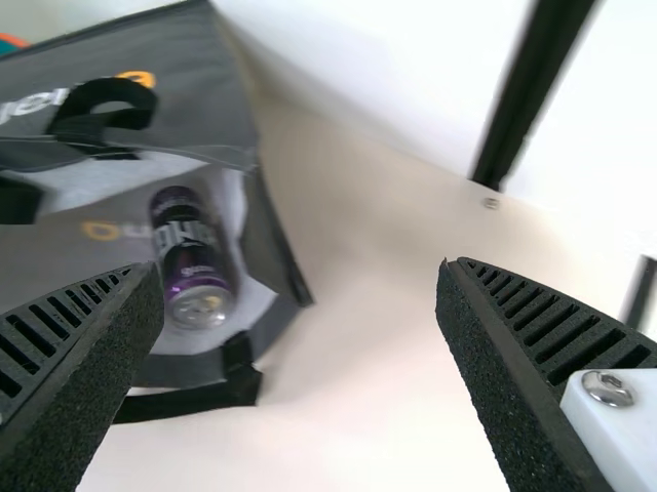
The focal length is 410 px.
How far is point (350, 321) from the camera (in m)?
0.410
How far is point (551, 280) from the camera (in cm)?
41.3
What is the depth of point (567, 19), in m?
0.285
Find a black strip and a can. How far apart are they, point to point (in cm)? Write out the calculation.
Black strip: pixel (557, 19), depth ≈ 28.8 cm
Can: pixel (192, 260), depth ≈ 34.1 cm
Offset across the image ≈ 33.1 cm
Depth offset = 34.1 − 28.8 = 5.3 cm
Straight-line distance = √(offset across the image² + depth offset²) = √(33.1² + 5.3²) = 33.5 cm
